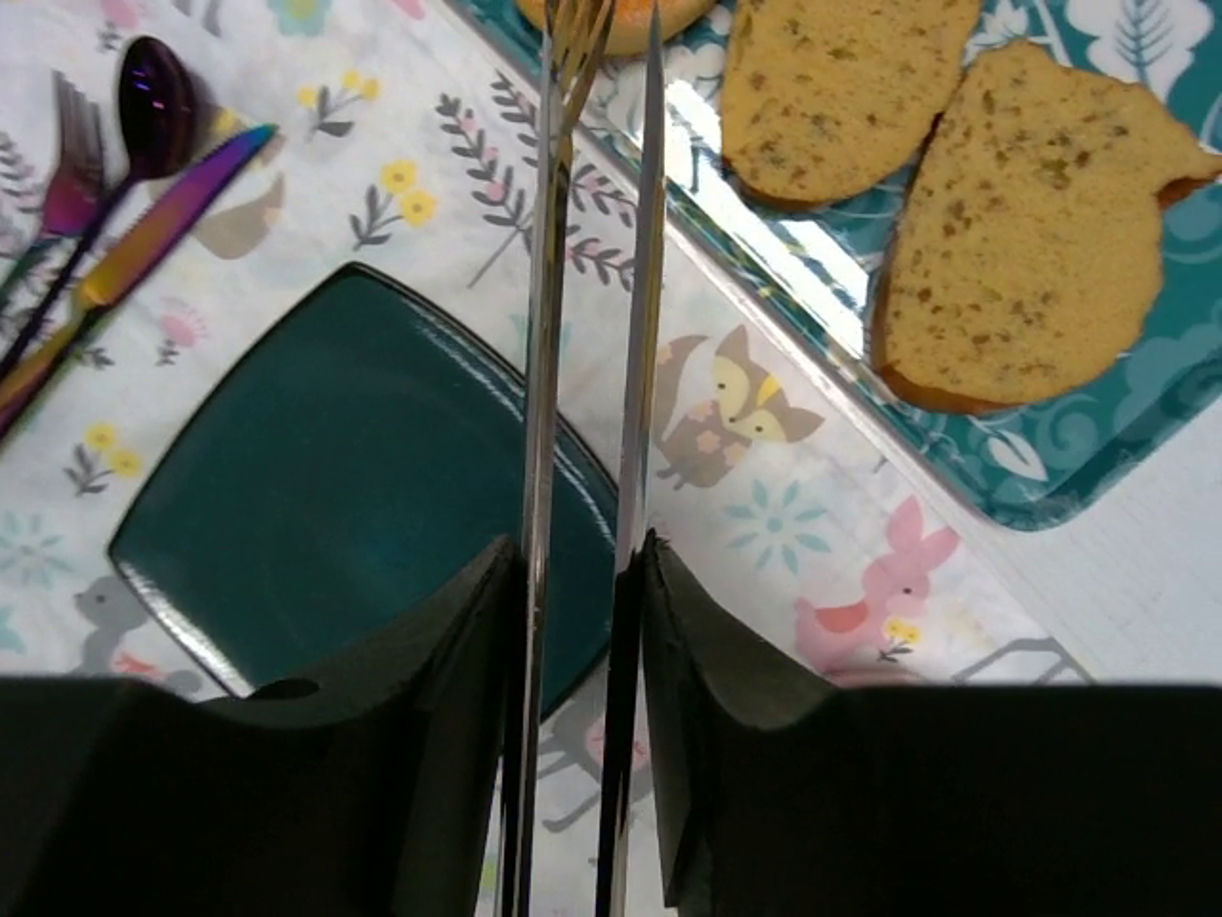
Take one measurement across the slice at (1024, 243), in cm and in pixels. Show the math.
Actual span ≈ 8.5 cm
Endpoints: (913, 188), (1149, 306)
Span in the image = √((1149 - 913)² + (306 - 188)²) = 264 px
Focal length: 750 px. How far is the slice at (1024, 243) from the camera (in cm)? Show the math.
Distance from the camera = focal length × actual span / span in the image = 750 × 8.5 / 264 = 24.1 cm
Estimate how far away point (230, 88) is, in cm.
29.7
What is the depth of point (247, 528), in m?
0.305
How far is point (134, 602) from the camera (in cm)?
33.7
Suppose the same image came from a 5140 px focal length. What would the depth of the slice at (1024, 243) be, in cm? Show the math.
Distance from the camera = focal length × actual span / span in the image = 5140 × 8.5 / 264 = 165.5 cm
